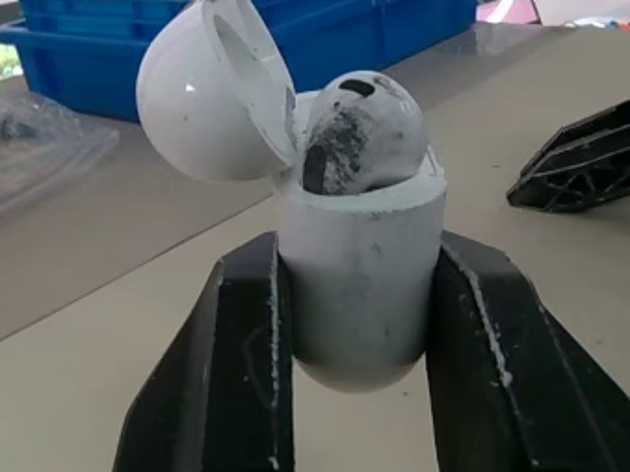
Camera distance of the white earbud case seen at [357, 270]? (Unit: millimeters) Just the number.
79
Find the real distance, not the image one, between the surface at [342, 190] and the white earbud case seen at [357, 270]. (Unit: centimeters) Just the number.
0.9
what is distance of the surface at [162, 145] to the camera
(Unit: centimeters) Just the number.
8.0
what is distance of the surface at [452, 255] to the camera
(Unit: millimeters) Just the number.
85
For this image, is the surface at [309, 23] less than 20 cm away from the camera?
No.
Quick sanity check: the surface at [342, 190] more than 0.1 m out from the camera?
No.
